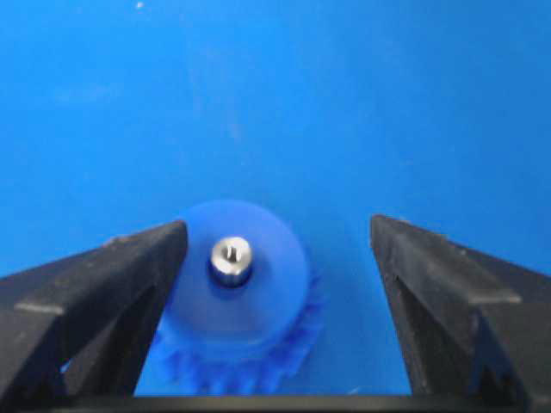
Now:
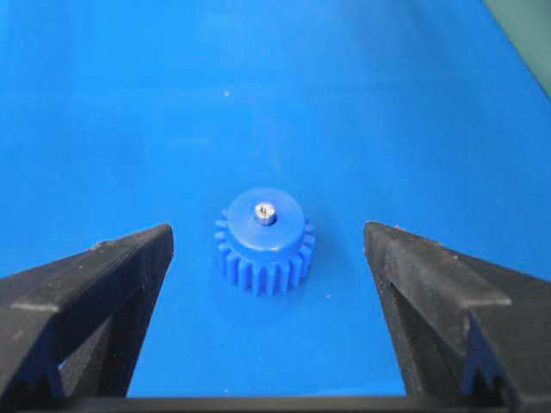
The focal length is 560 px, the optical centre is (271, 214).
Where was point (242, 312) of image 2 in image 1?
out of view
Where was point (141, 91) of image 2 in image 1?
out of view
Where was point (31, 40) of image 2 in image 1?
out of view
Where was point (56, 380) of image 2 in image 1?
on the gripper
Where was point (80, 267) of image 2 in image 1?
on the gripper
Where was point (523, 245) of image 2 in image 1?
out of view
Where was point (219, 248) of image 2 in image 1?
hidden
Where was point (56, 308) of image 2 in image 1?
on the gripper
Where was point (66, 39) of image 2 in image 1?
out of view
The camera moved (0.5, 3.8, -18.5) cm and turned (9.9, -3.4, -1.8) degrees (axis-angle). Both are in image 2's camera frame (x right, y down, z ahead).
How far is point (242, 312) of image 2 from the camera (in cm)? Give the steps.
In image 1: out of view, so can't triangulate
Depth by eye ~ 35.7 cm
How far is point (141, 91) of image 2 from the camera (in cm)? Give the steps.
In image 1: out of view, so can't triangulate
Depth by eye ~ 49.1 cm
